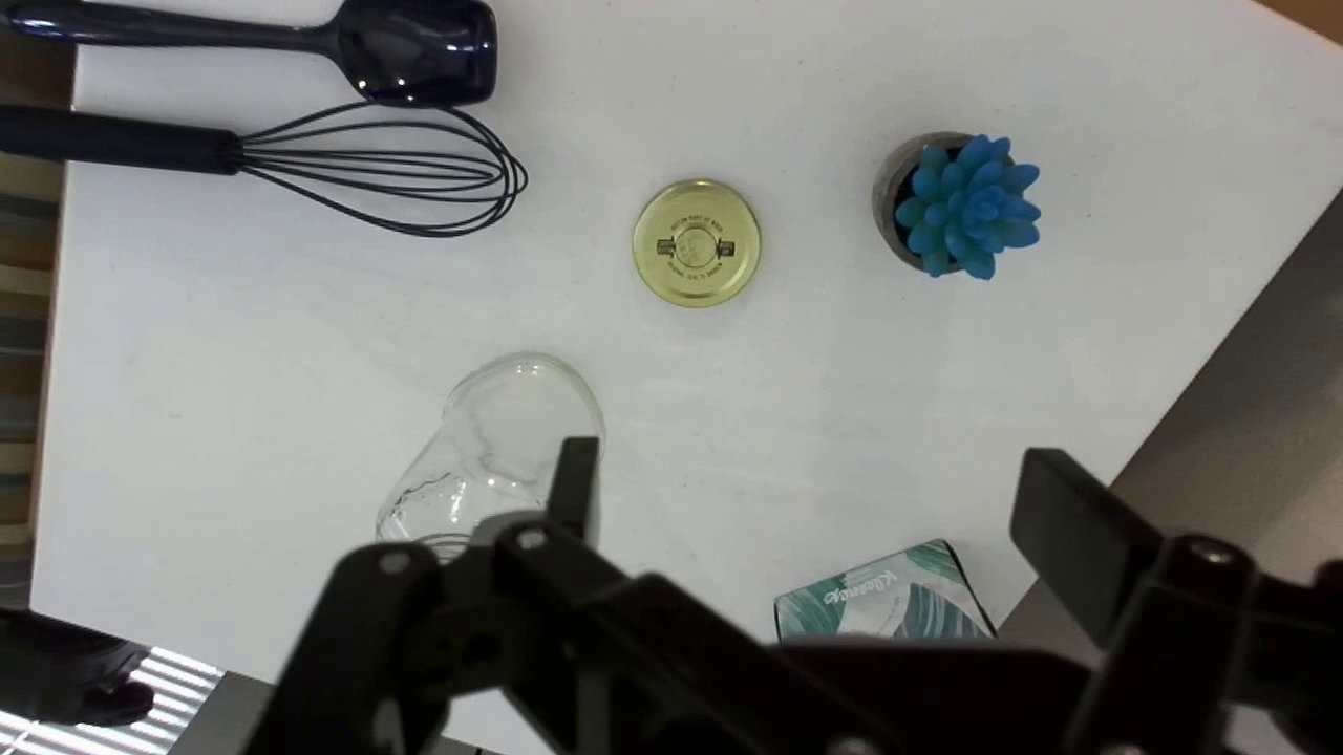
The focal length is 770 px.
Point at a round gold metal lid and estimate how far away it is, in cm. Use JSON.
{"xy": [697, 232], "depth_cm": 39.8}
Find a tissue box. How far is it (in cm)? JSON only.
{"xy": [902, 599], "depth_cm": 45.6}
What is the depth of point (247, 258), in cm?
41.6
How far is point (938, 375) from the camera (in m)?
0.440
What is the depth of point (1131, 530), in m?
0.126
